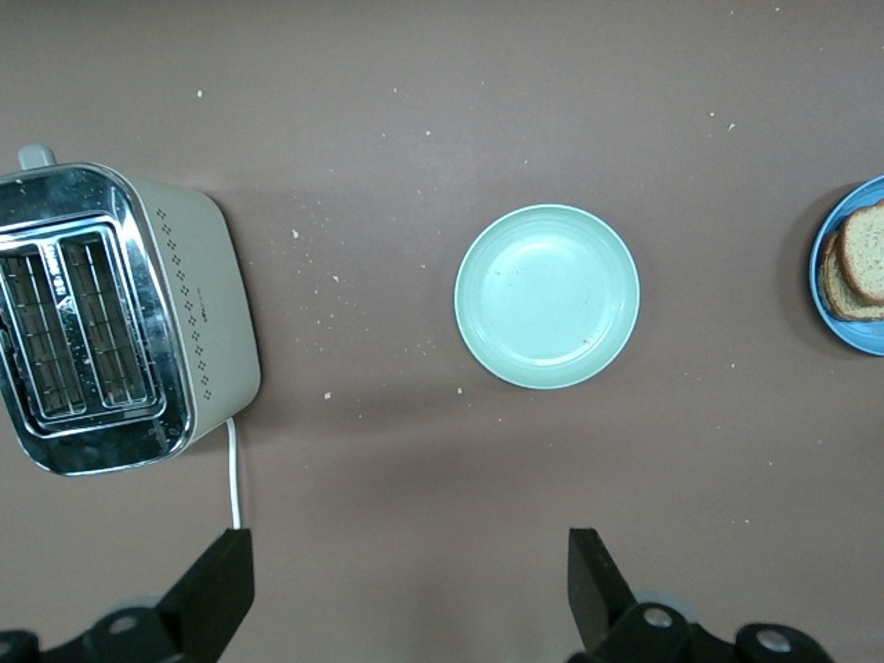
The straight-line distance between the gripper tips and the toaster is 0.380 m.
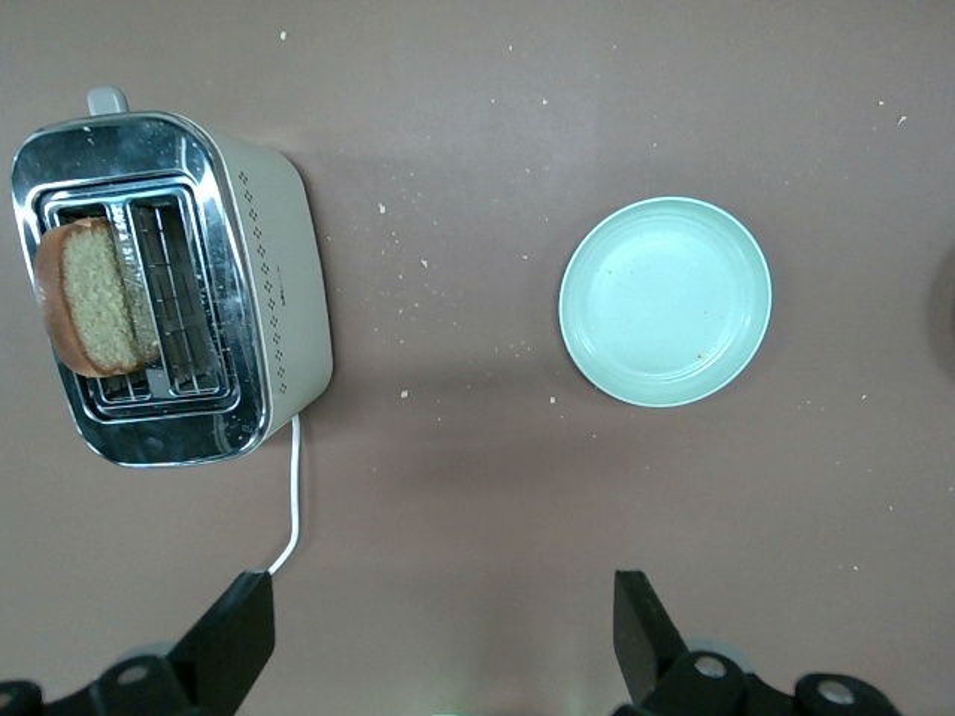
The straight-line distance between the gripper tips and the bread is 0.338 m.
